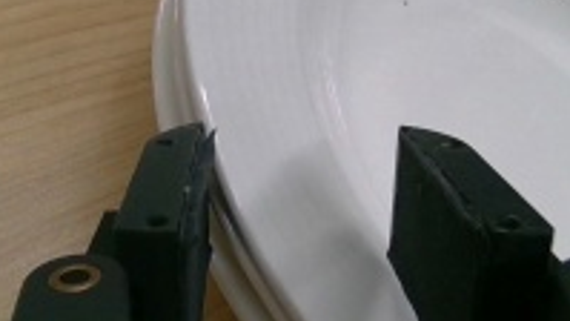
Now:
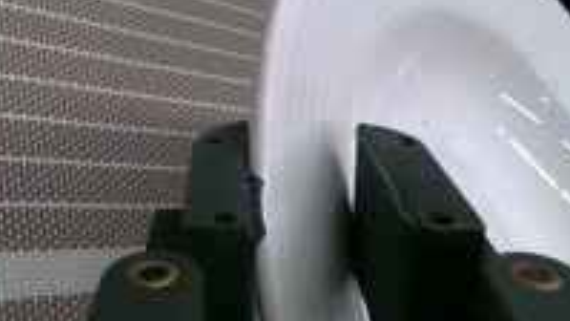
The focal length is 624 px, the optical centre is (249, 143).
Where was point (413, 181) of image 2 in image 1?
on the gripper
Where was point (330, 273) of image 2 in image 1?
moved
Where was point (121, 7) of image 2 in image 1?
out of view
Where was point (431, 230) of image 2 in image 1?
on the gripper
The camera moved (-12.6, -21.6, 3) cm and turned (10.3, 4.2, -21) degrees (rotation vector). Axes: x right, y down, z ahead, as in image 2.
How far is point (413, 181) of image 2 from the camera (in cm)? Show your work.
Match in image 1: it moves with the camera, so can't triangulate
Depth ≈ 8.7 cm
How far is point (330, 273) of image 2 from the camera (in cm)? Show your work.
Match in image 1: it moved, so can't triangulate
Depth ≈ 9.6 cm
